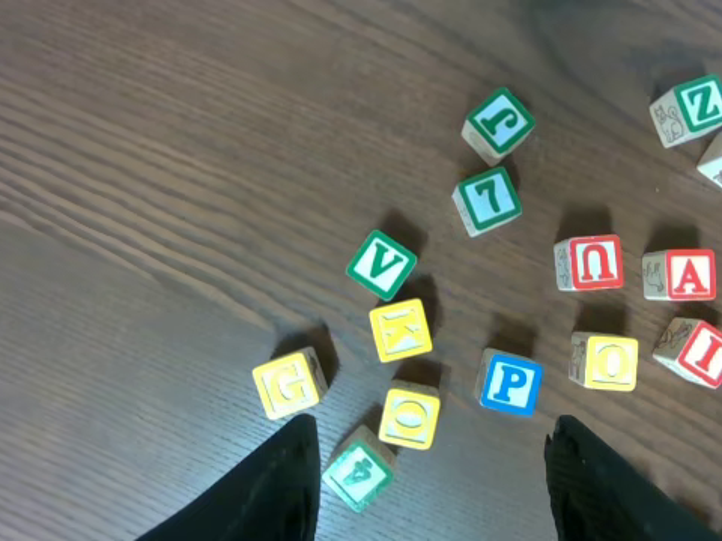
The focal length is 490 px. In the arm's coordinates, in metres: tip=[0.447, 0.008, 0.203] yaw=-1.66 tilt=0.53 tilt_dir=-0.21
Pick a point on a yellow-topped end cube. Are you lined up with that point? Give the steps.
Yellow-topped end cube: pixel (412, 404)
Where the gripper would land: (406, 354)
Gap right in the image ≈ 0.003 m
Gap up in the image ≈ -0.028 m
Image right, in the arm's axes = (cos(yaw), sin(yaw)) = (cos(-1.66), sin(-1.66)) = (-0.089, -0.996)
Image up, in the arm's axes = (-sin(yaw), cos(yaw)) = (0.996, -0.089)
Move = gap right × image right + gap up × image up = 0.003 × (-0.089, -0.996) + (-0.028) × (0.996, -0.089) = (-0.028, 0.000) m
Target = tip + move = (0.447, 0.008) + (-0.028, 0.000) = (0.419, 0.008) m
Length of the move = √((-0.028)² + 0.000²) = 0.028 m
Lined up (within 0.02 m)? 0.028 ≥ 0.02, so no
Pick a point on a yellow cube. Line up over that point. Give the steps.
Yellow cube: pixel (399, 320)
Where the gripper would land: (406, 354)
Gap right in the image ≈ -0.005 m
Gap up in the image ≈ 0.019 m
Image right, in the arm's axes = (cos(yaw), sin(yaw)) = (cos(-1.66), sin(-1.66)) = (-0.089, -0.996)
Image up, in the arm's axes = (-sin(yaw), cos(yaw)) = (0.996, -0.089)
Move = gap right × image right + gap up × image up = -0.005 × (-0.089, -0.996) + 0.019 × (0.996, -0.089) = (0.019, 0.003) m
Target = tip + move = (0.447, 0.008) + (0.019, 0.003) = (0.466, 0.011) m
Length of the move = √(0.019² + 0.003²) = 0.019 m
Already lined up (within 0.02 m)? 0.019 < 0.02, so yes
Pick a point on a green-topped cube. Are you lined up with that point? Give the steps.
Green-topped cube: pixel (498, 125)
Where the gripper would land: (406, 354)
Gap right in the image ≈ 0.051 m
Gap up in the image ≈ 0.131 m
Image right, in the arm's axes = (cos(yaw), sin(yaw)) = (cos(-1.66), sin(-1.66)) = (-0.089, -0.996)
Image up, in the arm's axes = (-sin(yaw), cos(yaw)) = (0.996, -0.089)
Move = gap right × image right + gap up × image up = 0.051 × (-0.089, -0.996) + 0.131 × (0.996, -0.089) = (0.126, -0.062) m
Target = tip + move = (0.447, 0.008) + (0.126, -0.062) = (0.573, -0.054) m
Length of the move = √(0.126² + (-0.062)²) = 0.140 m
Lined up (within 0.02 m)? 0.140 ≥ 0.02, so no
